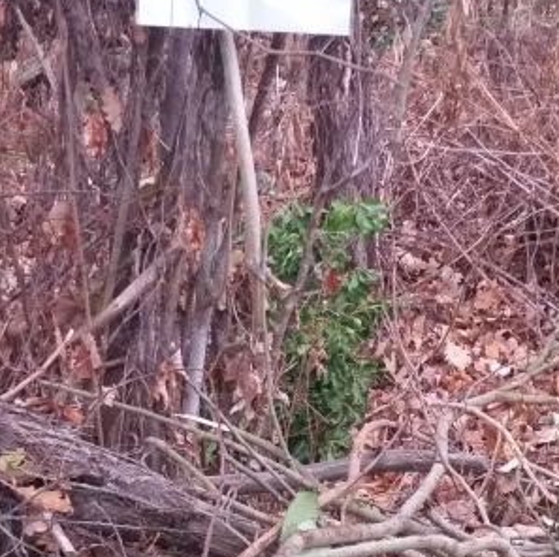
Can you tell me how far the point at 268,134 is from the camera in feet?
11.2

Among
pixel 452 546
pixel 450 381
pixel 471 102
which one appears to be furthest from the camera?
pixel 471 102

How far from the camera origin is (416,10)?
407 cm

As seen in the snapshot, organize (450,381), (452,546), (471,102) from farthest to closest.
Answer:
(471,102) > (450,381) > (452,546)

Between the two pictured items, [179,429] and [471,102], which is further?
[471,102]

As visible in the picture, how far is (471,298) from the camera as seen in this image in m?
4.77

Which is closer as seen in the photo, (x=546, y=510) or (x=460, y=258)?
(x=546, y=510)

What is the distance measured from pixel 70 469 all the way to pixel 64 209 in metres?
0.64

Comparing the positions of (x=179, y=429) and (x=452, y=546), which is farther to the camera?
(x=179, y=429)

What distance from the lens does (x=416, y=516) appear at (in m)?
2.63

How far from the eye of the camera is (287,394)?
3.44 m

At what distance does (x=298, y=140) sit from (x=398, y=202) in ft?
3.89

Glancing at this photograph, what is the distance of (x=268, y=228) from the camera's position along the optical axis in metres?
3.47

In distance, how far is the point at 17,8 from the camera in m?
2.95

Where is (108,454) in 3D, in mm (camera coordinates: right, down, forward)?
(-404, 416, 2829)

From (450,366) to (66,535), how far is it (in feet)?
6.24

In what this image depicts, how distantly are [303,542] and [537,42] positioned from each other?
12.3 ft

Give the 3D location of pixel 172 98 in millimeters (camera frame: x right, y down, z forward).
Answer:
(-259, -434, 2887)

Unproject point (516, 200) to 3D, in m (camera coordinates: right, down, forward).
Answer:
(0.96, -0.31, 4.80)

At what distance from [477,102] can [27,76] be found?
7.96ft

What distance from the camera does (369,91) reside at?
3.67 m

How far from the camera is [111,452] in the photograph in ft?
9.44

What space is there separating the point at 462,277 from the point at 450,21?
113 cm
